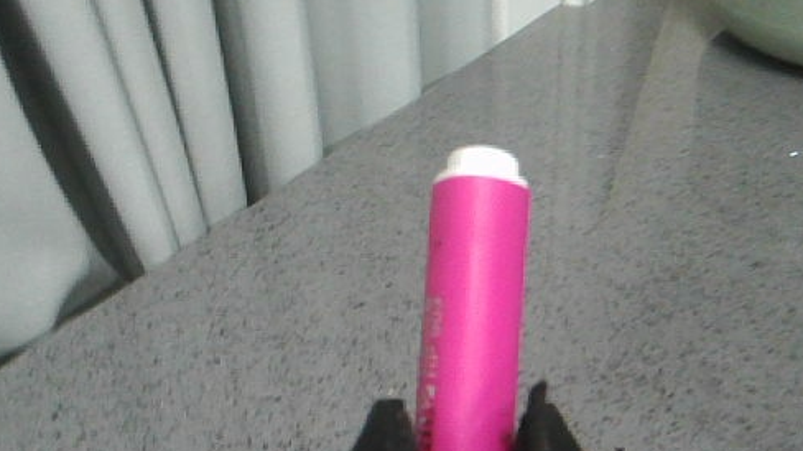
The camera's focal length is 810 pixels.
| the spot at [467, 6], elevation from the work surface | 3.6 cm. |
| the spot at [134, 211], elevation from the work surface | 1.8 cm. |
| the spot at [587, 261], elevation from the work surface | 0.0 cm. |
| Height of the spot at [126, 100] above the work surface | 7.9 cm. |
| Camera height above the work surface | 24.5 cm. |
